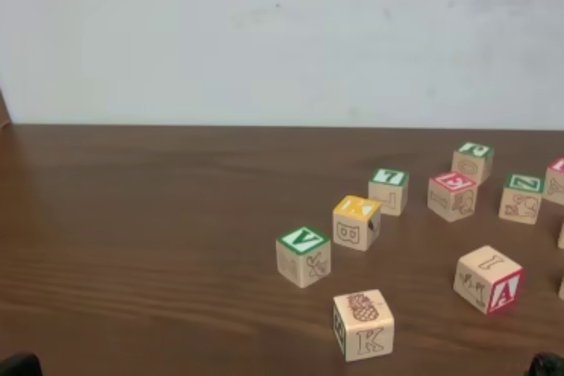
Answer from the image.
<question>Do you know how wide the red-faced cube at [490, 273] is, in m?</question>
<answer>0.045 metres</answer>
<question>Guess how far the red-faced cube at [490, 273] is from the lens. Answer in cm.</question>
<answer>32.0 centimetres</answer>
